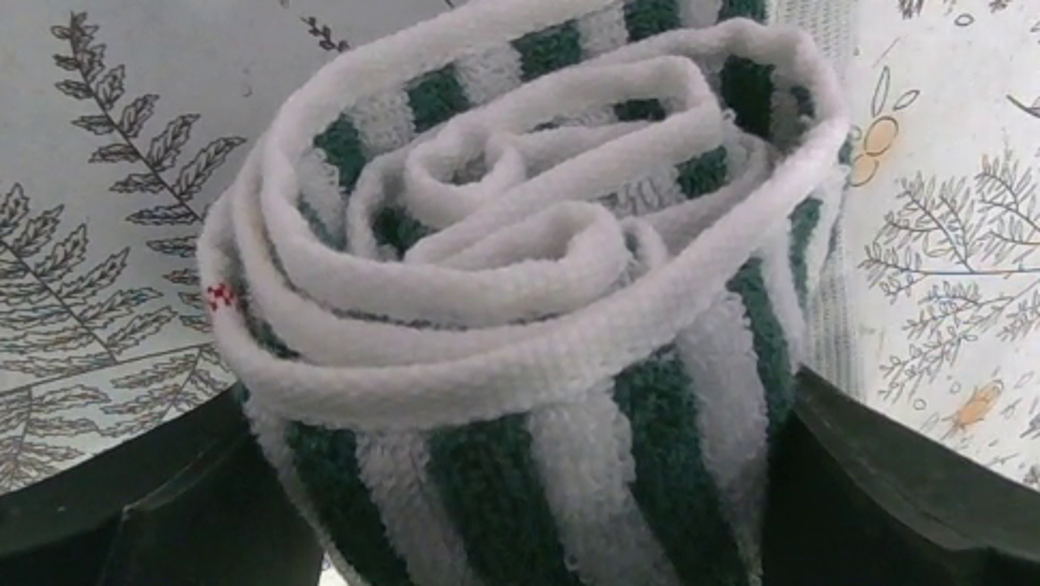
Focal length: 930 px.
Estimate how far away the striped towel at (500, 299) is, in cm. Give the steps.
Real size ≈ 6.8 cm
Opposite edges: (202, 275), (805, 324)
Size in the image = √((805 − 202)² + (324 − 275)²) = 605 px
Distance = focal length × real size / size in the image = 930 × 6.8 / 605 = 10.5 cm
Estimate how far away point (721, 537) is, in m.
0.10
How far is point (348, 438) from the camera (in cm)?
8.9
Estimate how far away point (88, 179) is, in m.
0.12
